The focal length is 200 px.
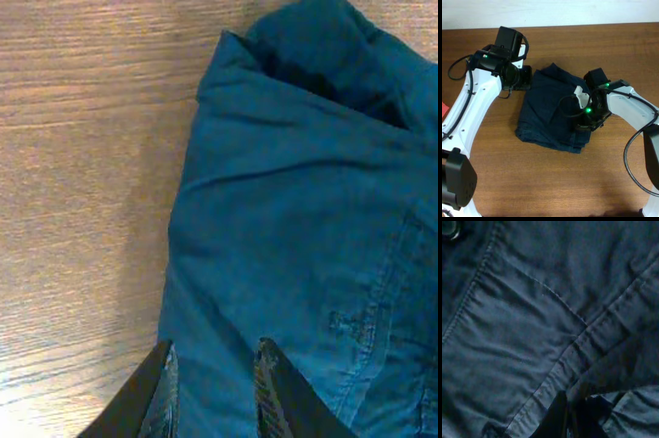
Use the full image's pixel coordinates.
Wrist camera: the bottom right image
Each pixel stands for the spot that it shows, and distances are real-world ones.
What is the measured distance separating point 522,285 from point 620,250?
0.06 meters

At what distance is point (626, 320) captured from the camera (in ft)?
0.30

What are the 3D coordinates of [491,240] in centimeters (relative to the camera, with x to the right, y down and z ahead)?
(-3.7, -5.7, 12.9)

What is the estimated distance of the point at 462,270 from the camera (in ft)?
0.50

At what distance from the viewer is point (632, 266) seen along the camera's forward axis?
0.279 ft

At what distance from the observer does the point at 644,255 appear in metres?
0.08

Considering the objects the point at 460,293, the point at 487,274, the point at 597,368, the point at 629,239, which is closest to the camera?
the point at 629,239

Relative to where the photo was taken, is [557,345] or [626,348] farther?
[557,345]

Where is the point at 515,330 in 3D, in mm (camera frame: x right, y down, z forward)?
(-22, 1, 132)

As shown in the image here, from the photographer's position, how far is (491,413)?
0.545 ft

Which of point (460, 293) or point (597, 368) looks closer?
point (597, 368)

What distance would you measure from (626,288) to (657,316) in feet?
0.06

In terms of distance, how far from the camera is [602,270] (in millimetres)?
94

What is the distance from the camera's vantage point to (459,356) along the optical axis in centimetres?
17.6

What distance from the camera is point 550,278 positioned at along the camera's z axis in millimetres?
111

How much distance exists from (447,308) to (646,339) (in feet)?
0.50

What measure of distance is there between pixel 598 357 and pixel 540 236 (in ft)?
0.24
